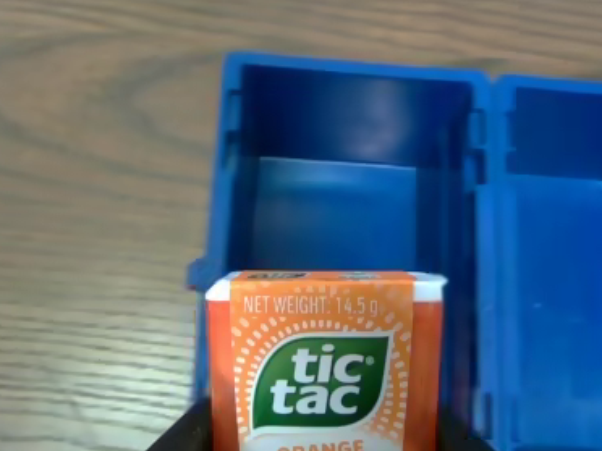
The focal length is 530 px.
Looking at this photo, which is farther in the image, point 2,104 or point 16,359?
point 2,104

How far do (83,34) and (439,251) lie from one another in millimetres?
220

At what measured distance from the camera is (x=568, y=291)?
0.254 meters

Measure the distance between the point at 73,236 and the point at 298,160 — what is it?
0.117 meters

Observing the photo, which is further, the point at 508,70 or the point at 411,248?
the point at 508,70

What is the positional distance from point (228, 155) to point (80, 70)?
14.4cm

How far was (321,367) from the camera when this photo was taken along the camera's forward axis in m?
0.080

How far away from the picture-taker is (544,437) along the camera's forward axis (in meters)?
0.236

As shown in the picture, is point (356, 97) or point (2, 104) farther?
point (2, 104)

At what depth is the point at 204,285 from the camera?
17.3 cm

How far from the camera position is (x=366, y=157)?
263 millimetres

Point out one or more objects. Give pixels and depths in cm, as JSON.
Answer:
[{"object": "orange candy box", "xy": [326, 406], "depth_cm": 8.0}]

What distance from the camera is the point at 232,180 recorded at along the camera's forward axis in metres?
0.185

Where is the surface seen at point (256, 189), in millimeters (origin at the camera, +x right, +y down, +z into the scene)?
(-21, -17, 258)

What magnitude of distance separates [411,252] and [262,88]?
11.0cm

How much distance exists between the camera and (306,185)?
0.267 metres

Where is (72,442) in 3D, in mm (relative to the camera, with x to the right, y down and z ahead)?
(-102, 97, 233)

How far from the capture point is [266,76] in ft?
0.657
